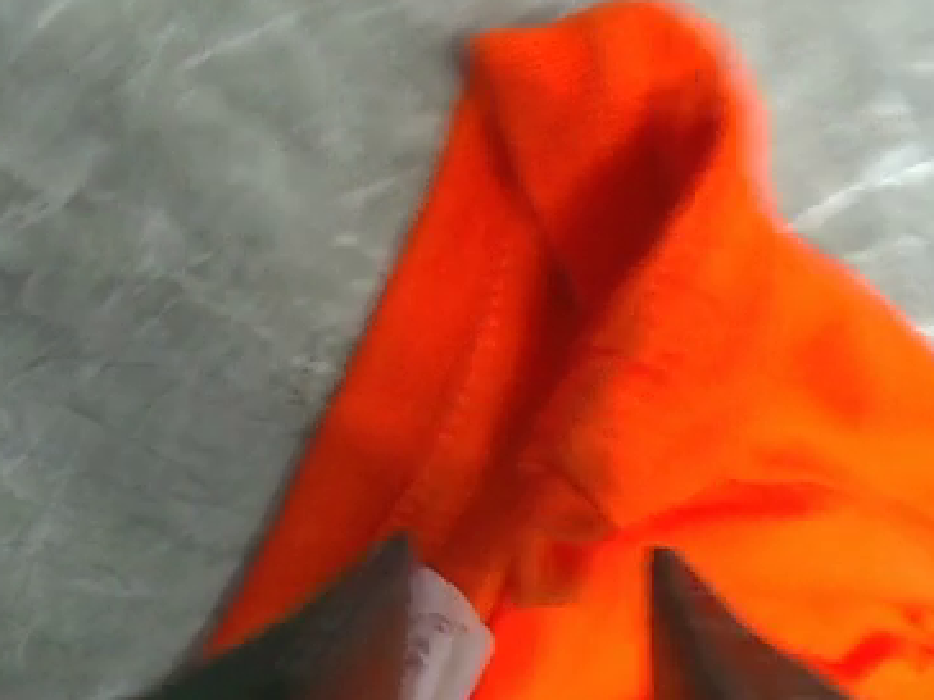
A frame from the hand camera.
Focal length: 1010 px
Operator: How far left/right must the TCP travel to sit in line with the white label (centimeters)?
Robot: 1.6 centimetres left.
